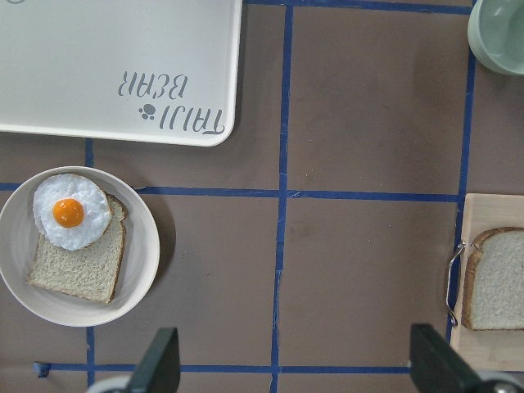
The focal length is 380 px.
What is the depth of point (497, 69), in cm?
44.4
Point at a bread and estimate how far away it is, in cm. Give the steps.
Pixel: (494, 278)
Opposite edges: (492, 229), (492, 329)
Size in the image = 329 - 229 = 100 px
Physical size ≈ 13.4 cm
Distance from the camera = focal length · physical size / size in the image = 380 · 13.4 / 100 = 50.9 cm
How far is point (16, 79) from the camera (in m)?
0.46
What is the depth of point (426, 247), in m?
0.50
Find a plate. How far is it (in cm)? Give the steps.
Pixel: (68, 310)
Opposite edges: (79, 167), (79, 326)
Size in the image = 326 - 167 = 159 px
Physical size ≈ 19.5 cm
Distance from the camera = focal length · physical size / size in the image = 380 · 19.5 / 159 = 46.6 cm
